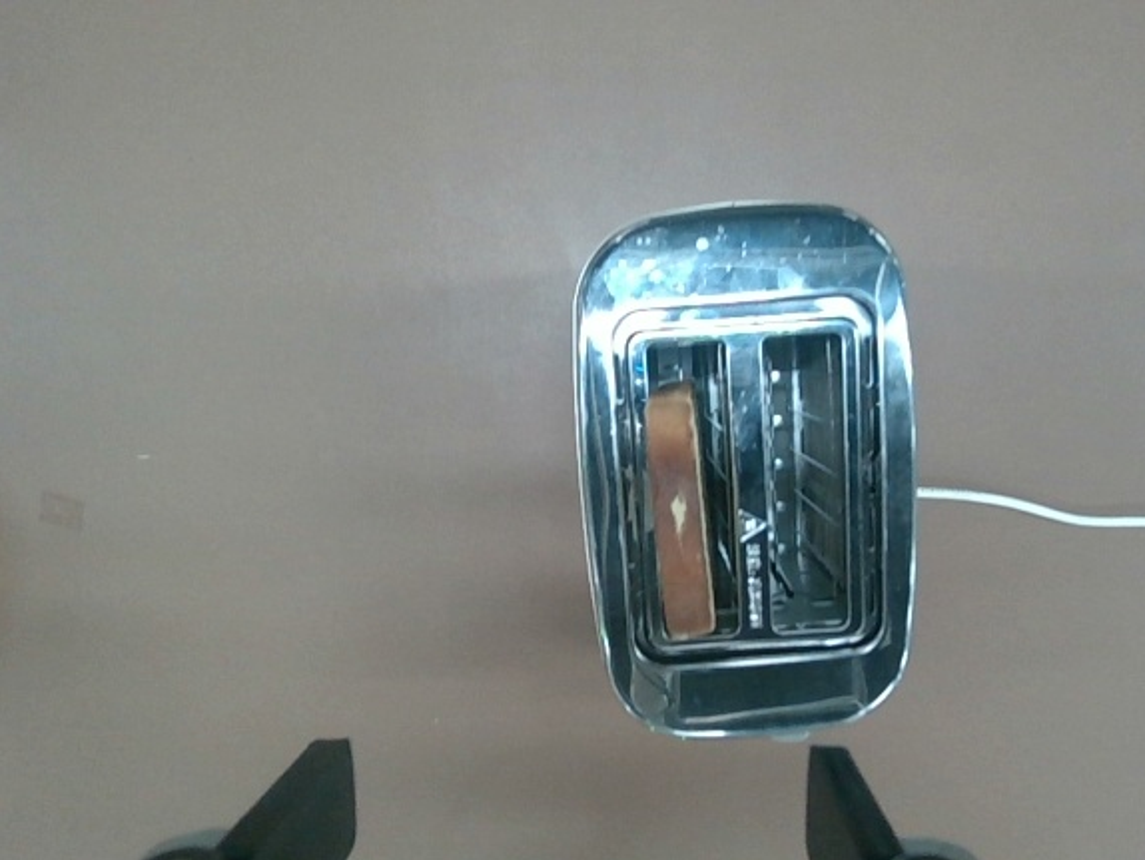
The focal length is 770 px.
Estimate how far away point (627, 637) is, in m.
0.368
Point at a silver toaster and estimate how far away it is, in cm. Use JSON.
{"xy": [743, 338], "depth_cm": 34.4}
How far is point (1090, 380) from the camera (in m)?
0.531
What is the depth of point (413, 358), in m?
0.528
